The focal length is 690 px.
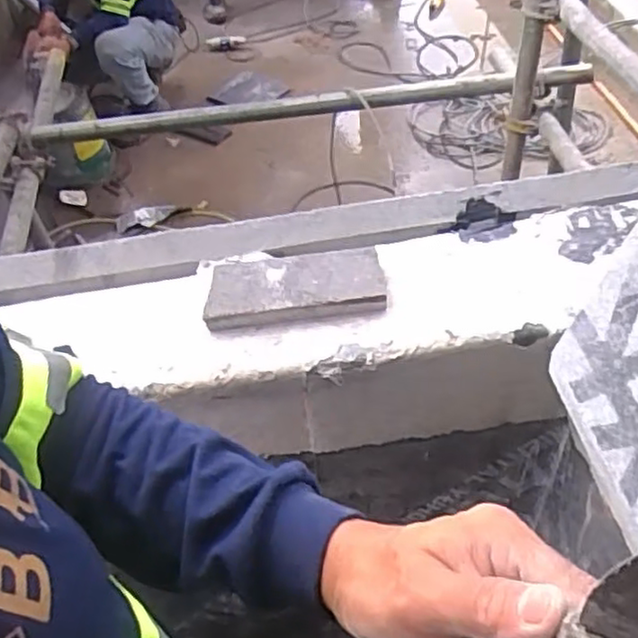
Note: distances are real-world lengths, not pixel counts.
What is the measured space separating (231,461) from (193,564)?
5.7cm

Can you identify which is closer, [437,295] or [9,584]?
[9,584]

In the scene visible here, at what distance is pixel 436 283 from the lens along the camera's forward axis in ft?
1.959

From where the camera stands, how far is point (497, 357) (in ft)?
1.840

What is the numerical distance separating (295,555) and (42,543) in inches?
4.46

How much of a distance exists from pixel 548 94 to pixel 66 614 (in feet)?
5.890

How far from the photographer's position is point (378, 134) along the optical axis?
2841mm

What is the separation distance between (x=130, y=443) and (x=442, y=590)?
0.630 feet

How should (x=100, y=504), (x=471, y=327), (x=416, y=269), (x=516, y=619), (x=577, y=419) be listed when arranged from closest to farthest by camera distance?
1. (x=516, y=619)
2. (x=100, y=504)
3. (x=577, y=419)
4. (x=471, y=327)
5. (x=416, y=269)

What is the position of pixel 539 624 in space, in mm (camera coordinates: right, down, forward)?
(74, 103, 238)

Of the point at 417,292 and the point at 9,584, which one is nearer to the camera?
the point at 9,584

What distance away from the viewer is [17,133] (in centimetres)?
159.7

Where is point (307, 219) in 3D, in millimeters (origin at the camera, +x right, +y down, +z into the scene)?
(-11, -93, 638)

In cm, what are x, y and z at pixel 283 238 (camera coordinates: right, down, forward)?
(-3.3, -7.6, 64.1)

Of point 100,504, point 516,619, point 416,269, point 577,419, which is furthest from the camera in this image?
point 416,269

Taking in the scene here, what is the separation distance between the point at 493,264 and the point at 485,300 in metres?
0.051

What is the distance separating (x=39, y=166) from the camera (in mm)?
1704

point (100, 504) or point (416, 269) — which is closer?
point (100, 504)

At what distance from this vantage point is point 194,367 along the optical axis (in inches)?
21.67

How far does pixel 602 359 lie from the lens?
0.498 m

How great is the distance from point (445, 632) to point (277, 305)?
33.9 centimetres

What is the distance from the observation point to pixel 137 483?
36.8cm

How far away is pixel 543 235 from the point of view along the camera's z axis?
2.049ft
